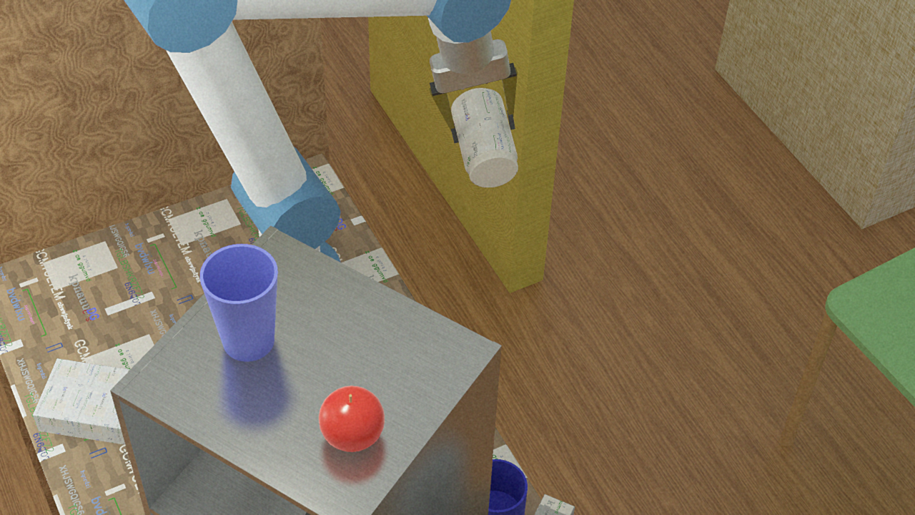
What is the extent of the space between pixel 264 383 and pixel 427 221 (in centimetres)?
190.4

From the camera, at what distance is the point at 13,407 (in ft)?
7.532

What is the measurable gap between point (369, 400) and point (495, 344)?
170 mm

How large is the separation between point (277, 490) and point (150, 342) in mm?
709

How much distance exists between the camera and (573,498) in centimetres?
282.4

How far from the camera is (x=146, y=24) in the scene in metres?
1.508

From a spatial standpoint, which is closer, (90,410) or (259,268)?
(259,268)

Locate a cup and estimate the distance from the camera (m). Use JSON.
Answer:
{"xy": [241, 282], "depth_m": 1.404}

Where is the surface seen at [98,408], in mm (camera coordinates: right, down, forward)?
(-468, 197, 1855)

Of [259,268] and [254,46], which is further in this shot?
[254,46]

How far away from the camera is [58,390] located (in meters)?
1.871

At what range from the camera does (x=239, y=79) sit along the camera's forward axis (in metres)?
1.658

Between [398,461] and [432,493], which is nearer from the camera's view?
[398,461]

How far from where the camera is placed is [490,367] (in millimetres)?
1433

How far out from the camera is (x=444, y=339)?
1.437 m

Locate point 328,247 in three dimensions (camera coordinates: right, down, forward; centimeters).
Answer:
(-18.6, -1.4, 204.6)

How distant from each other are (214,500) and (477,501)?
0.296 metres

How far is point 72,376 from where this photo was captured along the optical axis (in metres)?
1.886
